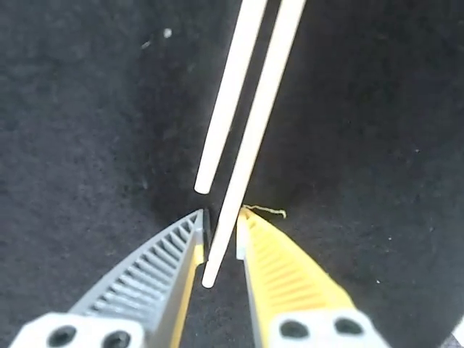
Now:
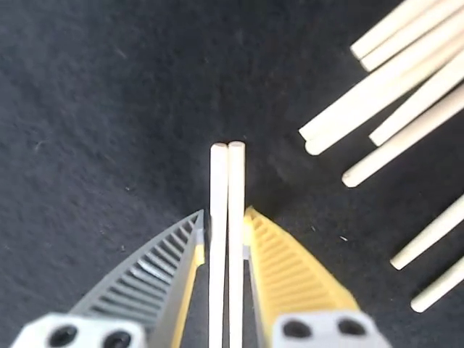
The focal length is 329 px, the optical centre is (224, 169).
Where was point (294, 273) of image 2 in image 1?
moved
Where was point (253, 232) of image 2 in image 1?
moved
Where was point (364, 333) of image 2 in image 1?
on the gripper
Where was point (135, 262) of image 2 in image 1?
on the gripper
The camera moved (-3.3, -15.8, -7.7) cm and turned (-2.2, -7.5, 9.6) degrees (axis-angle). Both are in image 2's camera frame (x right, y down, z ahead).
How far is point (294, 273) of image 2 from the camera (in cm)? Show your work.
Same point in image 1: it moved, so can't triangulate
Depth: about 9.3 cm
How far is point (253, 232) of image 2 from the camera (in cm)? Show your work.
Same point in image 1: it moved, so can't triangulate
Depth: about 11.1 cm
